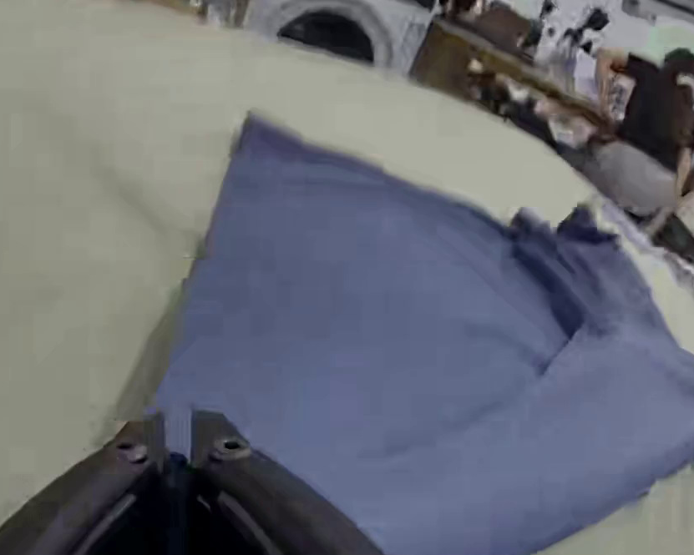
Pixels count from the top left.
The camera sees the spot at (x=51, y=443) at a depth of 0.152 m.
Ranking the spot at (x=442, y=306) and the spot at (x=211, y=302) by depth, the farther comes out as the spot at (x=442, y=306).
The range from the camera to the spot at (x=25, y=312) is 0.184 m.
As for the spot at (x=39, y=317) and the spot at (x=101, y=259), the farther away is the spot at (x=101, y=259).
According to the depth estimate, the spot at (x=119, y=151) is 0.322 m from the camera.
